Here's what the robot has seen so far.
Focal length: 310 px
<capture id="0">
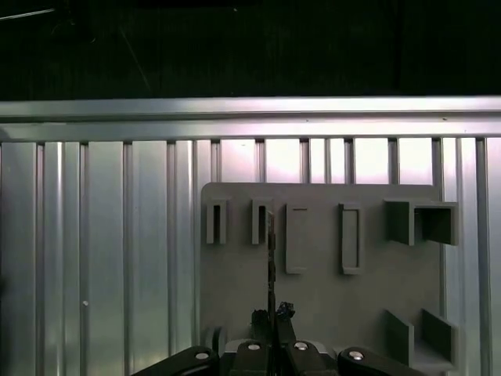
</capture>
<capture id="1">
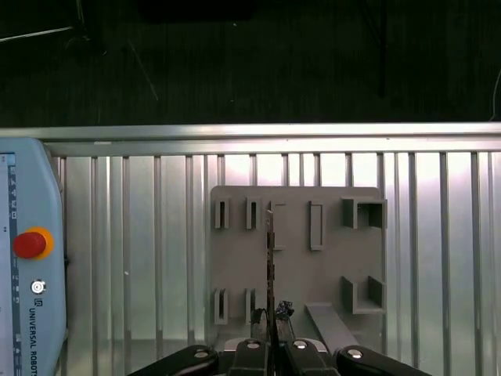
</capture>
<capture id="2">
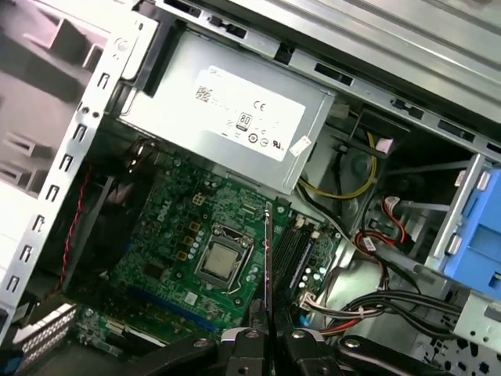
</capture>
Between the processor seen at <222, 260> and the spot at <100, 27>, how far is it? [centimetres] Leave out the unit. 31.6
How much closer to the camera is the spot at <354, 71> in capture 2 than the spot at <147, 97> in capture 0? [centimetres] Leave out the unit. 84.6
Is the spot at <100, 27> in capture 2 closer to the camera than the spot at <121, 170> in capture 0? No.
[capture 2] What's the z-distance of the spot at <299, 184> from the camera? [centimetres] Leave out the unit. 34.6
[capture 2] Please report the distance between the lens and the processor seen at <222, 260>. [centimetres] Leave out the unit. 35.5
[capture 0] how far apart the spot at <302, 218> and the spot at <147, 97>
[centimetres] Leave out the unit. 94.5
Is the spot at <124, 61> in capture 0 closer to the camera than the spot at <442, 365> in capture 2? No.
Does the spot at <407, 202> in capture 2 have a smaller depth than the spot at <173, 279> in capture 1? Yes.
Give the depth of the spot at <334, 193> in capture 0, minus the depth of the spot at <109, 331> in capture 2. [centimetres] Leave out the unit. -9.2
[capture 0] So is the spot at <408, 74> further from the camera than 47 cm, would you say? Yes.
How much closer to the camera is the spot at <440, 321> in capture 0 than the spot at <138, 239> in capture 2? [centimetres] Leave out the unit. 11.9
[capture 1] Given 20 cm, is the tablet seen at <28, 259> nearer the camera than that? No.
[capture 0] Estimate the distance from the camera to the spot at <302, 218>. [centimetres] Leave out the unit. 26.0
